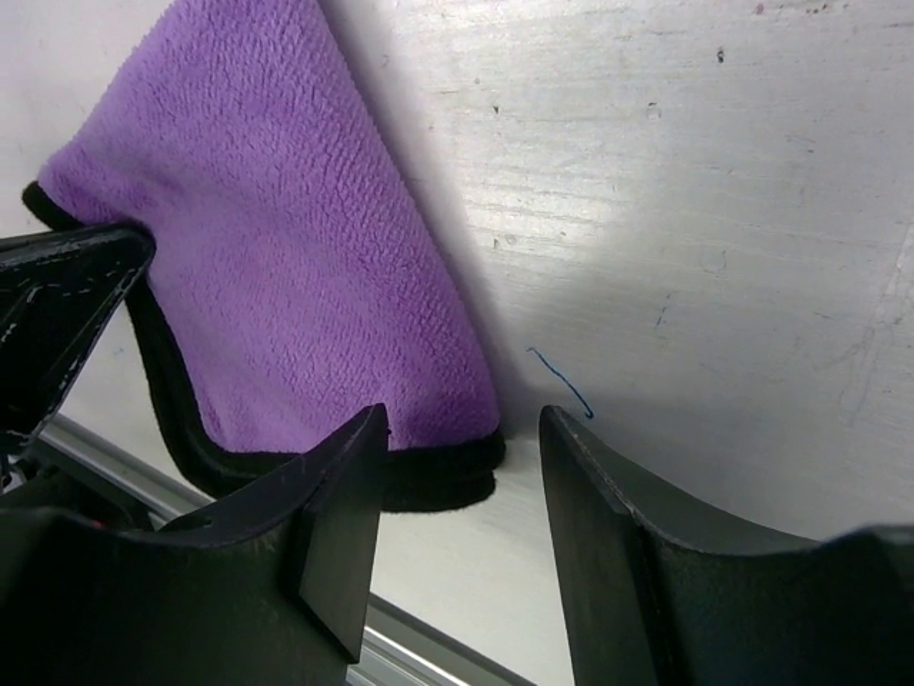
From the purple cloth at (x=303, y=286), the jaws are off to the right as seen in the photo.
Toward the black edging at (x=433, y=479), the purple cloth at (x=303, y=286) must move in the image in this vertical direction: down.
